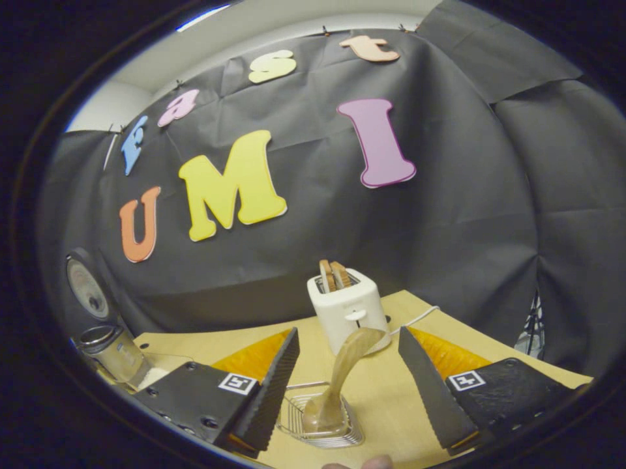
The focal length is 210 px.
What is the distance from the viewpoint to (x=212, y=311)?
2.038ft

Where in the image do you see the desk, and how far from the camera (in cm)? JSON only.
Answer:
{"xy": [379, 391], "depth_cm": 23.6}

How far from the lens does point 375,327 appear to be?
1.103 ft

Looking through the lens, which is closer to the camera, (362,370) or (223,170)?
(362,370)

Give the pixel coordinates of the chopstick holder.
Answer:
(321, 424)

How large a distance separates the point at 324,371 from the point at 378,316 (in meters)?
0.165

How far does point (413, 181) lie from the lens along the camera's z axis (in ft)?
1.746

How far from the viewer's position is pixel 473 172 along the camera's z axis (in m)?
0.474

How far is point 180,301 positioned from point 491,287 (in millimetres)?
1042

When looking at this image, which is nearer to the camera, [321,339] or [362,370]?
[362,370]

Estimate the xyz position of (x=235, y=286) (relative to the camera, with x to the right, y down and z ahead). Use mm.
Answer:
(-239, 171, 599)

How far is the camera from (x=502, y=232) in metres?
0.453

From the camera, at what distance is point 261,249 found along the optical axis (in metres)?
0.585

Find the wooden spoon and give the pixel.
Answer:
(340, 378)

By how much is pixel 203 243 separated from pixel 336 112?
603 millimetres

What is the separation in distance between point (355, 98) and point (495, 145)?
1.532 ft

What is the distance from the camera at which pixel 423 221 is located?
548 millimetres

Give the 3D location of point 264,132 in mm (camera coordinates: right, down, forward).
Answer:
(-159, -358, 585)

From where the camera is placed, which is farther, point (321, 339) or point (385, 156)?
point (385, 156)

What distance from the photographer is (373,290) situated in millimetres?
352
